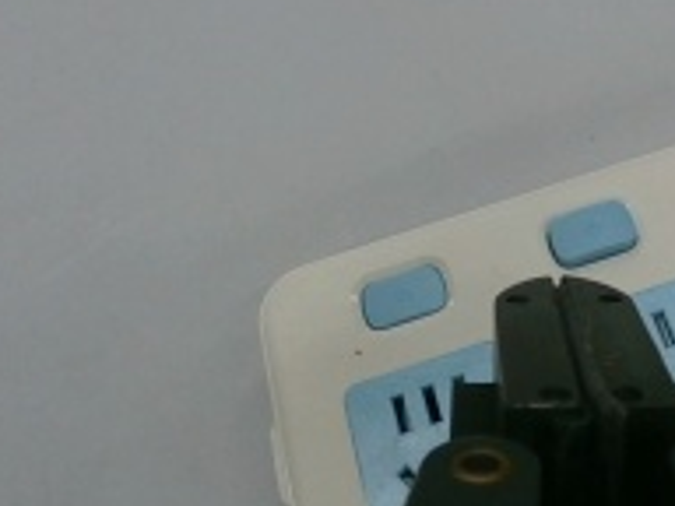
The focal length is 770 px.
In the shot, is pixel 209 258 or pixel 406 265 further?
pixel 209 258

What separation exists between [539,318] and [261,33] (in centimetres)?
17.7

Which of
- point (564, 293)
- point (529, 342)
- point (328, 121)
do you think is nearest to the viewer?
point (529, 342)

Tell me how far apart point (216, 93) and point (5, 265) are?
78mm

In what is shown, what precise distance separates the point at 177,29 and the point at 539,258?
161 mm

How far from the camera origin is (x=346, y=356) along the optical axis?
161 mm

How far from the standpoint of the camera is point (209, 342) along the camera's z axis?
208mm

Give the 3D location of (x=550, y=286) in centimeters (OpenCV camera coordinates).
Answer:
(3.5, 0.6, 12.3)

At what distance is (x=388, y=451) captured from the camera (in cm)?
14.9

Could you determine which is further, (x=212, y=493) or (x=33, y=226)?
(x=33, y=226)

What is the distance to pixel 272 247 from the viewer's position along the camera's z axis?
0.22 m

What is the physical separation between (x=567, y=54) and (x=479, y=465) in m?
0.17

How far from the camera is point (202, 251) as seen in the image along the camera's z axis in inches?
8.76

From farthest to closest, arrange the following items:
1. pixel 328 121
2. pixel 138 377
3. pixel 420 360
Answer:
pixel 328 121, pixel 138 377, pixel 420 360

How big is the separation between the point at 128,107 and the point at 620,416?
213mm

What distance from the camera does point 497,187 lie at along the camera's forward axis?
0.20 metres

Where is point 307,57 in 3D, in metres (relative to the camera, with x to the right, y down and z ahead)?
(-0.008, -0.060, 0.246)

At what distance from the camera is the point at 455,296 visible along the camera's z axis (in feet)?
0.52

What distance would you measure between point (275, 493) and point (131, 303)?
6.9 centimetres

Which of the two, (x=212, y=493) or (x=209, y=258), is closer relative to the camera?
(x=212, y=493)

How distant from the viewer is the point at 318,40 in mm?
248

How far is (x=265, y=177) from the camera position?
228 millimetres

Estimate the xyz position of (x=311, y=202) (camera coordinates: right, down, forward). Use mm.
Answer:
(-6, -14, 220)
